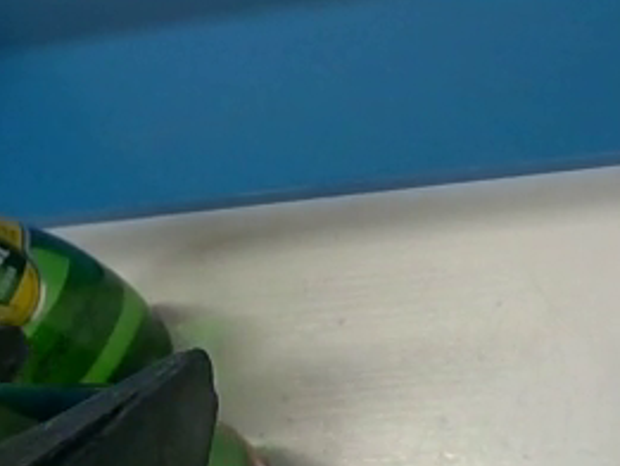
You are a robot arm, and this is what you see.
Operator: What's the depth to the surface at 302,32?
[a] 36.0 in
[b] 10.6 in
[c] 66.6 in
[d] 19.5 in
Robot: d
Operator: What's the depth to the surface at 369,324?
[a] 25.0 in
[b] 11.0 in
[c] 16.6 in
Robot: c
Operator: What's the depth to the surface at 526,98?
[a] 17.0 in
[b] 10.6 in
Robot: a
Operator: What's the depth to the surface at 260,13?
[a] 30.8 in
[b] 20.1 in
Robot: b
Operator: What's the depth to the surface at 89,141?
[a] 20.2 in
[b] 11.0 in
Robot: a
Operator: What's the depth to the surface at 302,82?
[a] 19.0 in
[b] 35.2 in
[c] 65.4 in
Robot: a
